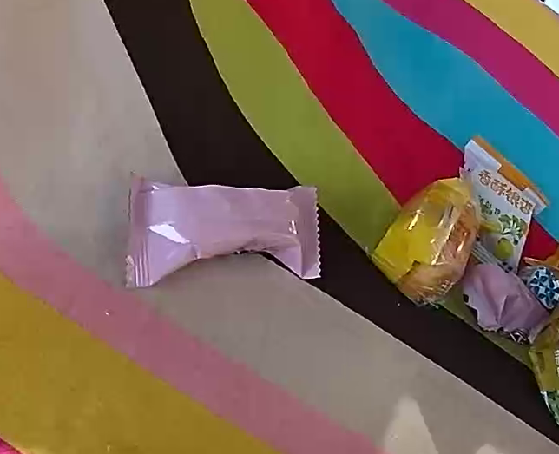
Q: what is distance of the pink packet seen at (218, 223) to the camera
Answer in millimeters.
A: 188 millimeters
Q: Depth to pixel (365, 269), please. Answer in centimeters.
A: 24.4 centimeters
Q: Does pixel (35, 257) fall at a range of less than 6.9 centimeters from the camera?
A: nope
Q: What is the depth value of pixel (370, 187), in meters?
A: 0.271 meters
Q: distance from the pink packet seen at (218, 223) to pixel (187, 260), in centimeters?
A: 1.7 centimeters
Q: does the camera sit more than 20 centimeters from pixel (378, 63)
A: yep
